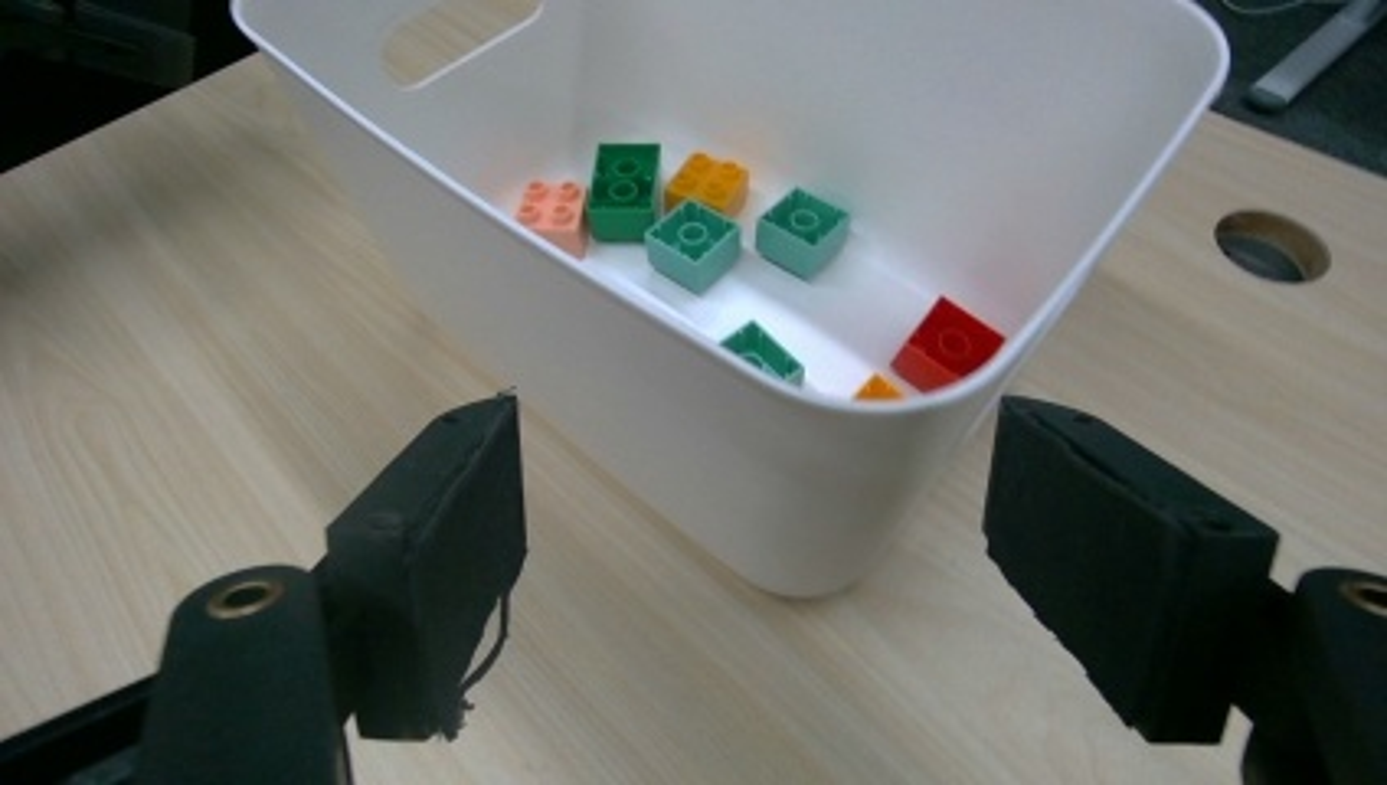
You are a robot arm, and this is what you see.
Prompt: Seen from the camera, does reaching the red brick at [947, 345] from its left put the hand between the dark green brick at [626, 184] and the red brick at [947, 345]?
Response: yes

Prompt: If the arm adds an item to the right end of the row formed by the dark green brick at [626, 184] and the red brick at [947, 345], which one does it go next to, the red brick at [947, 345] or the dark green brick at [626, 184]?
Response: the red brick

